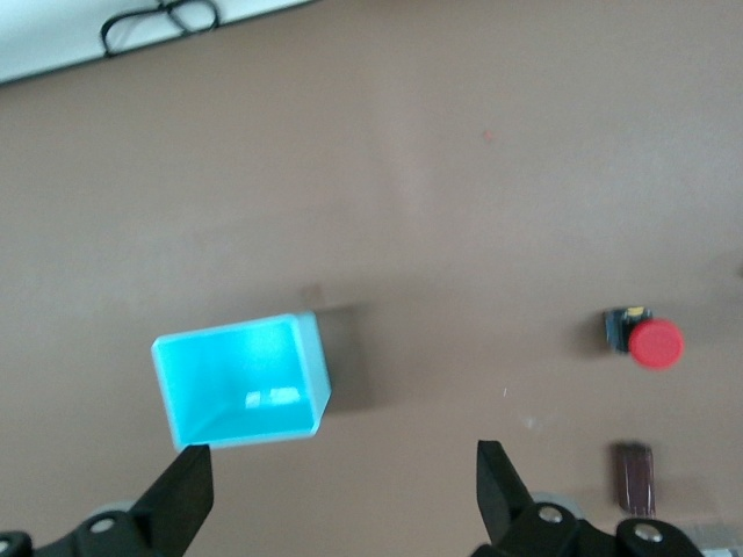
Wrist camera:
Would the red button at pixel (649, 341) remain out ahead of the end effector after it moves 43 cm forward?

nope

Estimate how much forward motion is left before the fingertips draw level with the cyan bin at pixel (238, 384). Answer in centimetres. Digits only.

31.3

Find the gripper displacement, left-right and up-down in the camera view, that aligns it with the red button at pixel (649, 341). Answer in centimetres. Digits only. Use signs: + is right and down.

22.0, -0.2

Does the cyan bin at pixel (238, 384) sit on the left-hand side of the gripper in this picture?

yep

